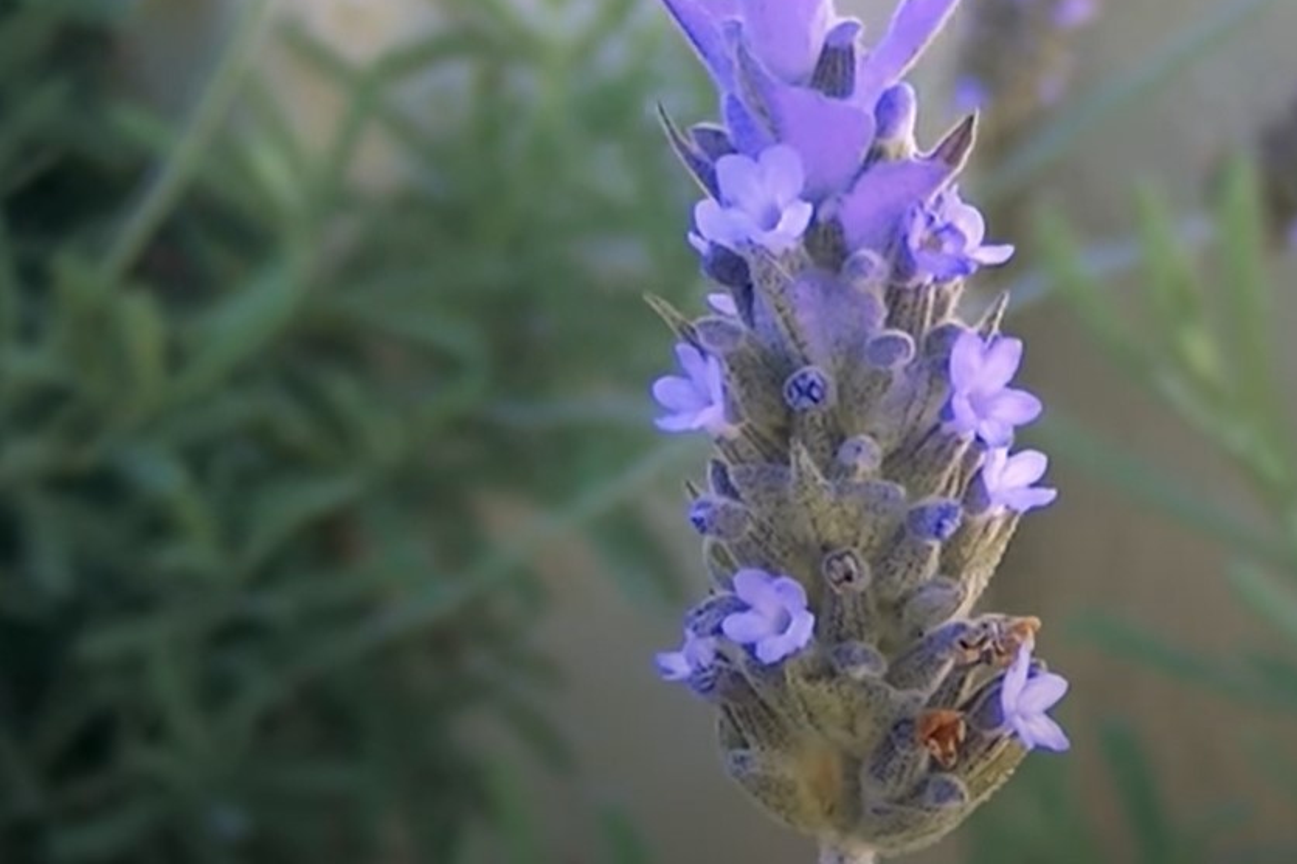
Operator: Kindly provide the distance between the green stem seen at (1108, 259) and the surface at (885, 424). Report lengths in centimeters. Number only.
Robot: 16.5
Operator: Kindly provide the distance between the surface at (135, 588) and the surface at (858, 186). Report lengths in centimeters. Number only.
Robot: 16.8
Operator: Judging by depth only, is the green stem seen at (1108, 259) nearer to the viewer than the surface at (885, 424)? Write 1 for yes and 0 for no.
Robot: 0
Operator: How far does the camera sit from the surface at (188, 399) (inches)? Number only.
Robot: 12.5
